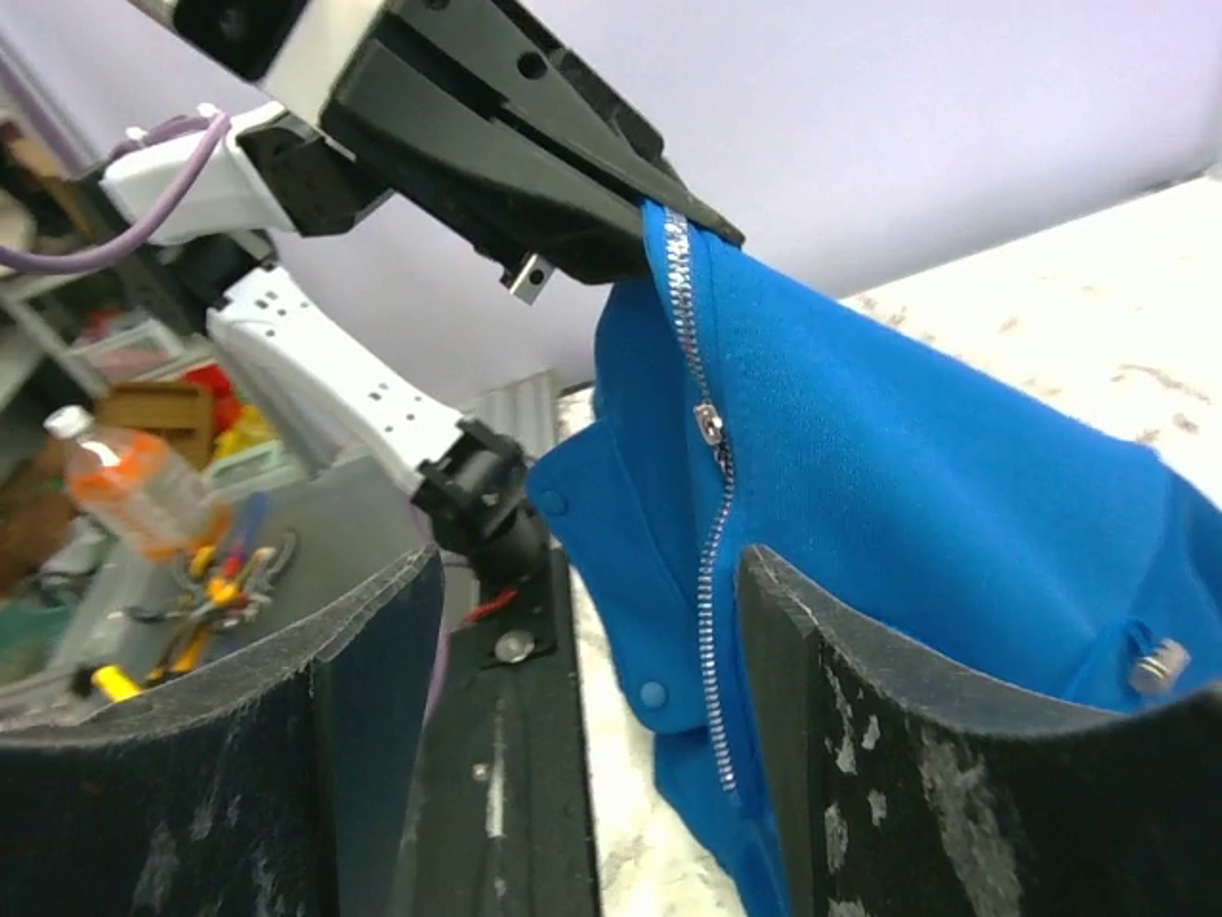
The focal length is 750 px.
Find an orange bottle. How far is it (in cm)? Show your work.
Position in the image: (125, 476)
Opposite edges: (97, 517), (167, 444)
Size in the image = √((167 - 97)² + (517 - 444)²) = 101 px
True size ≈ 10.0 cm
Distance from the camera = focal length × true size / size in the image = 750 × 10.0 / 101 = 74.3 cm
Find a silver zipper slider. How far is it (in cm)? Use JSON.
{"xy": [711, 425], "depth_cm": 19.0}
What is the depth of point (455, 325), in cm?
82.9
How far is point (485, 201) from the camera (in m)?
0.24
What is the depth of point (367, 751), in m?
0.10
